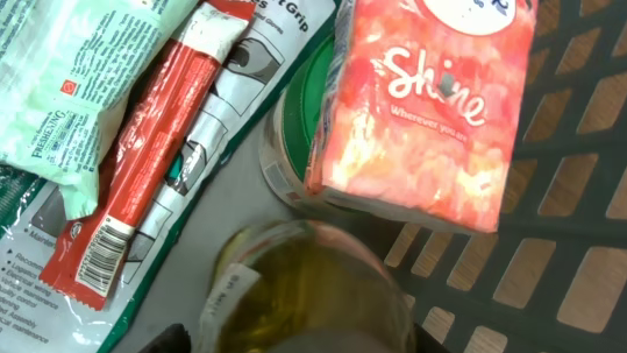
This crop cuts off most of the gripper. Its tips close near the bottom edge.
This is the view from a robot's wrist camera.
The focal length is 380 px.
Question: Between the package at x=415, y=138 and the barcode at x=105, y=252, which lies closer to the gripper fingers?
Answer: package

